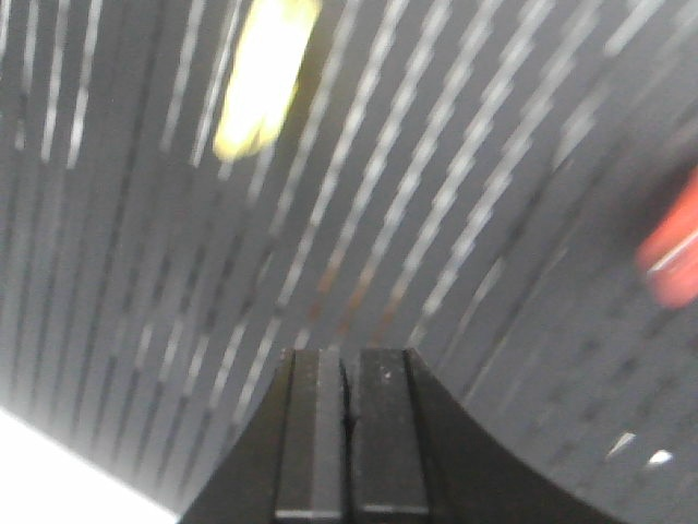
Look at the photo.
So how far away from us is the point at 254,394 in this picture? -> Estimated at 28.0cm.
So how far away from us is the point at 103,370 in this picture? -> Estimated at 30.3cm.
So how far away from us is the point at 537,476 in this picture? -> Estimated at 7.1cm.
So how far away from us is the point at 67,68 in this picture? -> Estimated at 24.8cm.
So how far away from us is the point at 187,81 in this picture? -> Estimated at 23.4cm.
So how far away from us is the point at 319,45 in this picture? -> Estimated at 21.5cm.
